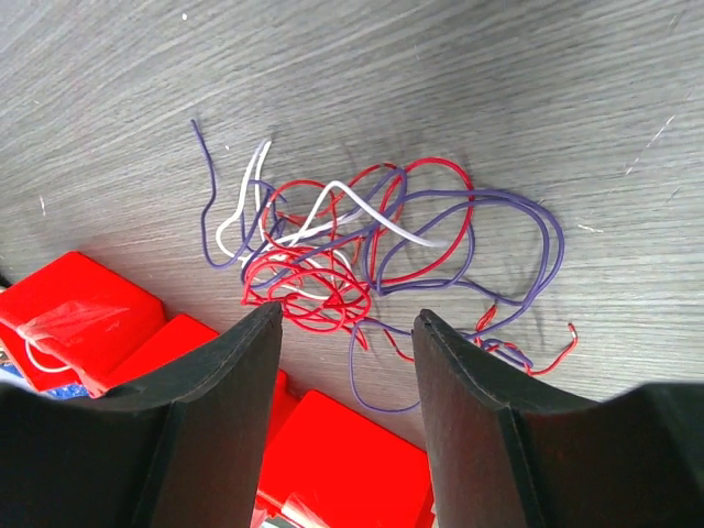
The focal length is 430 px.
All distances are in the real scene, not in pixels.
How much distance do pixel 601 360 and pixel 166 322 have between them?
31.7cm

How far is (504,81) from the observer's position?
138 mm

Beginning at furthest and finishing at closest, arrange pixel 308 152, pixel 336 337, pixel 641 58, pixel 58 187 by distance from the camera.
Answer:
pixel 58 187 > pixel 336 337 > pixel 308 152 > pixel 641 58

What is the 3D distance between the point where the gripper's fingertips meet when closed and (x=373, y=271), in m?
0.065

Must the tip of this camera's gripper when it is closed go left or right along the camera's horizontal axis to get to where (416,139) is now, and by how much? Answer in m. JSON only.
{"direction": "right", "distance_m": 0.027}

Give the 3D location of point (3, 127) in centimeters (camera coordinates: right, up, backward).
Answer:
(-24.9, 9.7, -30.4)

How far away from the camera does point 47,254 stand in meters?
0.403

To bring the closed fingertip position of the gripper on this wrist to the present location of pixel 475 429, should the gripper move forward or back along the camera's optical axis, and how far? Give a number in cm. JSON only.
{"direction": "back", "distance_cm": 7.6}

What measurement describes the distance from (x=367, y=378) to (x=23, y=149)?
296 mm

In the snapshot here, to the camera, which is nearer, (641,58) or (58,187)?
(641,58)

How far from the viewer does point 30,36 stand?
9.20 inches

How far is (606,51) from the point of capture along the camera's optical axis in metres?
0.121

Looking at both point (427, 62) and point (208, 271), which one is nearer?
point (427, 62)

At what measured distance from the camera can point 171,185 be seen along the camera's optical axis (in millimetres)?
252

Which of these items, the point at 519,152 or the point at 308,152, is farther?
the point at 308,152

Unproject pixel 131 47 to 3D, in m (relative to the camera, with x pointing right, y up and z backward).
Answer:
(-0.107, 0.103, -0.204)

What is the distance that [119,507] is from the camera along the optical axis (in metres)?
0.054

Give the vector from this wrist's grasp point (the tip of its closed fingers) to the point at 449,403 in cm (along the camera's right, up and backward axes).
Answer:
(2.3, -1.2, 5.7)

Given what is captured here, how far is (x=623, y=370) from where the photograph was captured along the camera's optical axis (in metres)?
0.180

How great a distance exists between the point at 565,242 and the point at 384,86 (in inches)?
3.49

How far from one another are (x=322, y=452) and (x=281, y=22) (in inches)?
9.50

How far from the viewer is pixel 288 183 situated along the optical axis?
0.668ft

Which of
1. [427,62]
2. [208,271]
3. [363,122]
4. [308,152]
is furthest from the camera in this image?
[208,271]

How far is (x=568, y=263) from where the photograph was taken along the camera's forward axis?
0.164m

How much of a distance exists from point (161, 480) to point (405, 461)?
251 millimetres

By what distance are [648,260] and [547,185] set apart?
0.044 metres

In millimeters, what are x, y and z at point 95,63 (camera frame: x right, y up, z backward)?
(-135, 105, -222)
